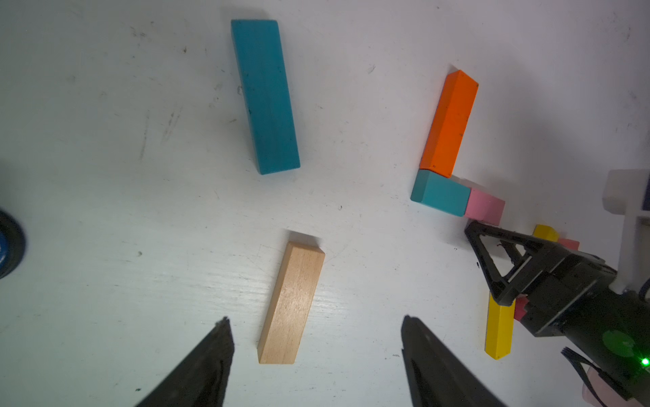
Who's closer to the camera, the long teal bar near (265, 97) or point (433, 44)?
The long teal bar near (265, 97).
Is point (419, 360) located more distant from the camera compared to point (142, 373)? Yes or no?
No.
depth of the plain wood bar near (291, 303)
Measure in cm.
About 17.6 cm.
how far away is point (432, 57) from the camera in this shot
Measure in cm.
About 20.7 cm.
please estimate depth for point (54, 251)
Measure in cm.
About 13.2 cm.
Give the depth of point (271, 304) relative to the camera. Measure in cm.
About 18.0 cm.
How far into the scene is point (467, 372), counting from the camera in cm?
About 6.6 cm.
